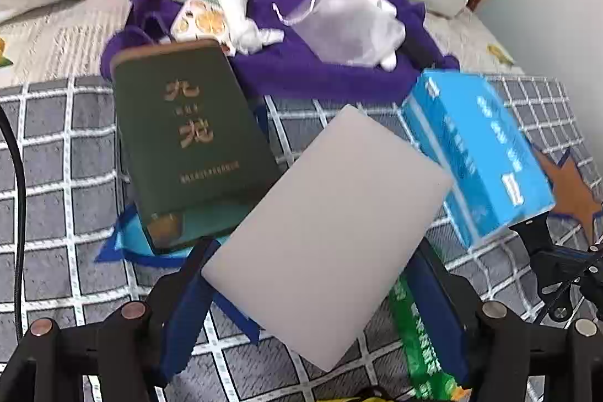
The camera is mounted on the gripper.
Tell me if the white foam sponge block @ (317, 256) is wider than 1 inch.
Yes
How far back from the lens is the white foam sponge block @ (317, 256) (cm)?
10.0
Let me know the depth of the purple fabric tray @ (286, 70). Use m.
0.267
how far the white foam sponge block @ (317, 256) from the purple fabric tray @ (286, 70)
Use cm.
19.6
